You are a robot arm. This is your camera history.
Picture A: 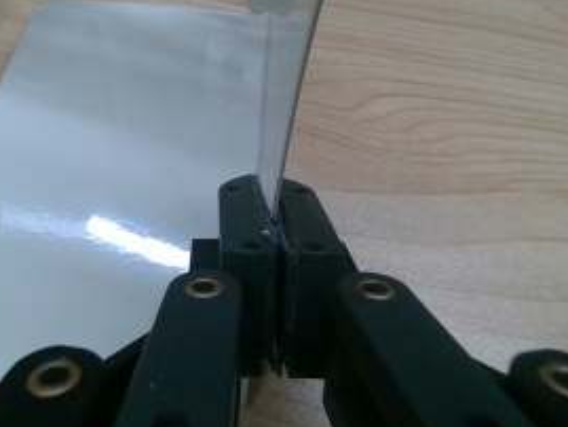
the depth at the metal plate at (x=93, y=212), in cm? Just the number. 11.9
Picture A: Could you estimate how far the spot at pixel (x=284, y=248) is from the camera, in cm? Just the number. 8.1
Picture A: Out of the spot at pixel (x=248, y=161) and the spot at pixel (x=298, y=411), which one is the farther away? spot at pixel (x=248, y=161)
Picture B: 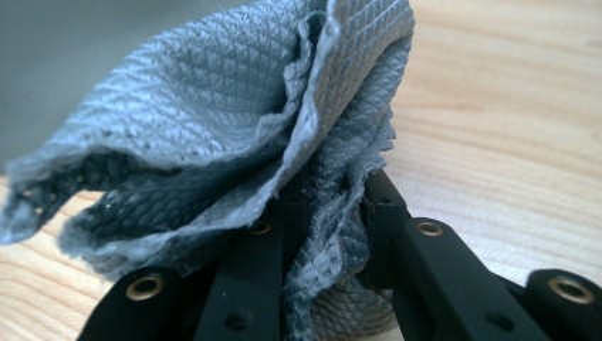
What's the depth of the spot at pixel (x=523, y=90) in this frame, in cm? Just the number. 15.1
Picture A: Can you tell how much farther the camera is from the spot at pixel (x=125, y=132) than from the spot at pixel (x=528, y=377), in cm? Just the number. 7.3
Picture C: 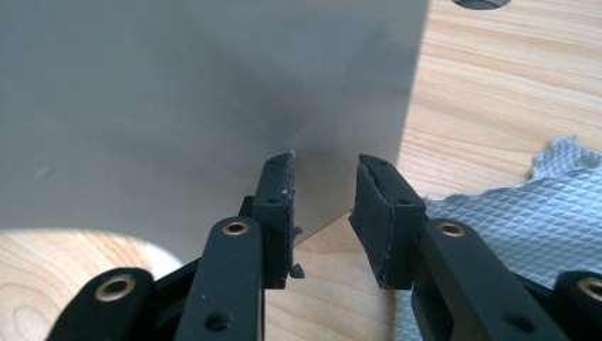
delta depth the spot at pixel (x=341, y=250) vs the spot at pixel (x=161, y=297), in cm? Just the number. 9.4
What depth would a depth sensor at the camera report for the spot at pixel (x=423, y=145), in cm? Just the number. 18.6
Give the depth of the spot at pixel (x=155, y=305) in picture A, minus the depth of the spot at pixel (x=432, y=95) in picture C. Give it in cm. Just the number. -10.0
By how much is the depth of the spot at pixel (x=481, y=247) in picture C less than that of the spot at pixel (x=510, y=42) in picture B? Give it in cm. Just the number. 10.3
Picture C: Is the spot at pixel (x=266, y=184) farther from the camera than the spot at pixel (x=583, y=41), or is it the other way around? spot at pixel (x=583, y=41)
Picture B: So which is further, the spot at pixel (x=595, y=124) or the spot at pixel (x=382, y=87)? spot at pixel (x=595, y=124)
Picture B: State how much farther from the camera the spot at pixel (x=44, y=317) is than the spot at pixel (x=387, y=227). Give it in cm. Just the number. 4.7
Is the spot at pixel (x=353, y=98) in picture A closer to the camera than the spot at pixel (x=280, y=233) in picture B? no
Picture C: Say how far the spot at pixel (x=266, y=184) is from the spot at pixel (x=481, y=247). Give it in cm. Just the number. 5.5
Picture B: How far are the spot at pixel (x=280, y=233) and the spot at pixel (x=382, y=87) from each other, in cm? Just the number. 5.6
